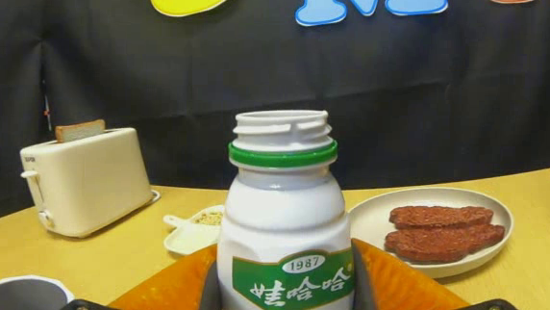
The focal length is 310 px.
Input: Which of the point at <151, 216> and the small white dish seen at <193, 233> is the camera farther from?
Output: point at <151, 216>
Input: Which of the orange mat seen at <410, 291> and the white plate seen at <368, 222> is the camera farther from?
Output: white plate
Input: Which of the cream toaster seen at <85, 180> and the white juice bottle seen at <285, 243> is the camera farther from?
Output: cream toaster
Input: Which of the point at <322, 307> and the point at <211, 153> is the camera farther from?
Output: point at <211, 153>
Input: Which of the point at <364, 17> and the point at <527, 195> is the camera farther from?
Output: point at <364, 17>
